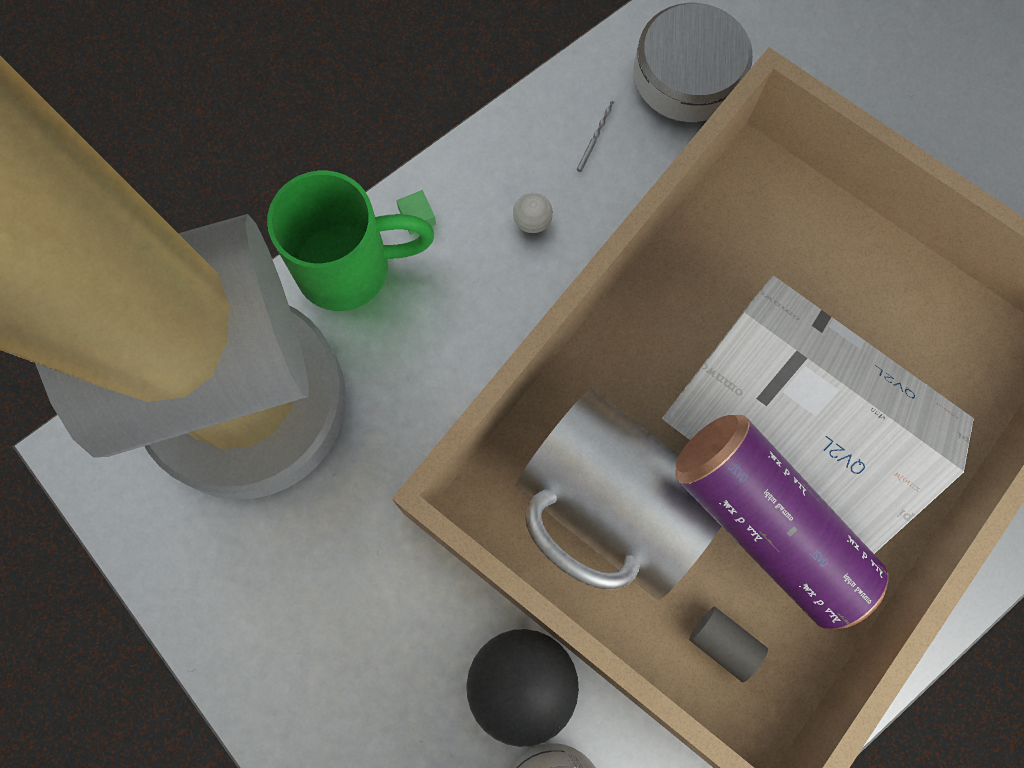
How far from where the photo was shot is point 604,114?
72.5 centimetres

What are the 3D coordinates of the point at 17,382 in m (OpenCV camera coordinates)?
(-0.733, -0.002, 1.415)

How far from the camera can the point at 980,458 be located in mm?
658

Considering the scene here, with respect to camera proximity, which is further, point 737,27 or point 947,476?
point 737,27

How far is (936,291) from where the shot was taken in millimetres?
689

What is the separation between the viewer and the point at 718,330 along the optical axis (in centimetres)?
68.0

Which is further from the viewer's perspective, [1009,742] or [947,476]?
[1009,742]

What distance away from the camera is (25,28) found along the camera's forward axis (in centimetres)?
157.0

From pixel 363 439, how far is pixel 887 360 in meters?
0.348

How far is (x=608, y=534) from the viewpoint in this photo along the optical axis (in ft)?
1.889

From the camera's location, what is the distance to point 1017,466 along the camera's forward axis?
1.940 feet

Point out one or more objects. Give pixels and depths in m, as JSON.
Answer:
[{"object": "box", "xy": [831, 412], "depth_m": 0.559}, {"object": "ball", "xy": [532, 212], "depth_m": 0.675}]

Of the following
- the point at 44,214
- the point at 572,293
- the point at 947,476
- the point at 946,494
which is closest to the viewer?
the point at 44,214

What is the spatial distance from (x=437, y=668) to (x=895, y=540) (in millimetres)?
318

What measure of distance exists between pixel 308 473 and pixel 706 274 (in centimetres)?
31.5

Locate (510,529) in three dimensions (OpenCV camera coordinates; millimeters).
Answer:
(-1, 98, 642)

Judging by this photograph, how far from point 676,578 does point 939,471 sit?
0.161m

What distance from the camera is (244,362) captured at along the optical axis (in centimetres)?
48.1
